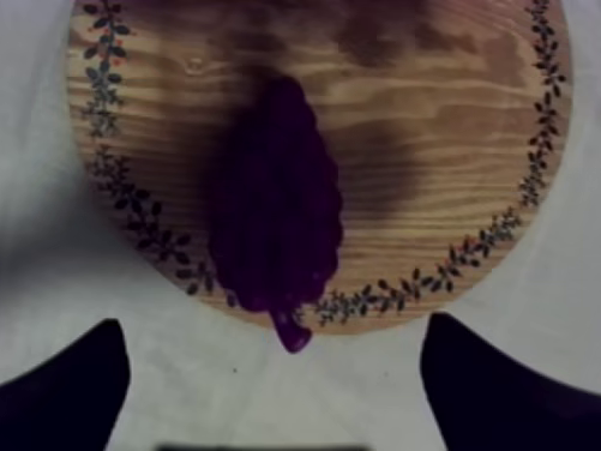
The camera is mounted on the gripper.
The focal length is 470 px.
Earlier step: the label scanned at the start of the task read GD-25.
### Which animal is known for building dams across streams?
The beaver

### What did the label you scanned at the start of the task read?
The label read GD-25.

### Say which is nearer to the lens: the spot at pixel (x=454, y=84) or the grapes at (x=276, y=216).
Going with the grapes at (x=276, y=216).

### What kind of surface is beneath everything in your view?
Everything is on a pale, whitish surface that looks like a cloth or tabletop.

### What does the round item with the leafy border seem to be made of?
It seems to be made of wood, as a grain pattern shows across it.

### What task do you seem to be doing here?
I seem to be either about to pick up the dark purple bunch or to have just put it down.

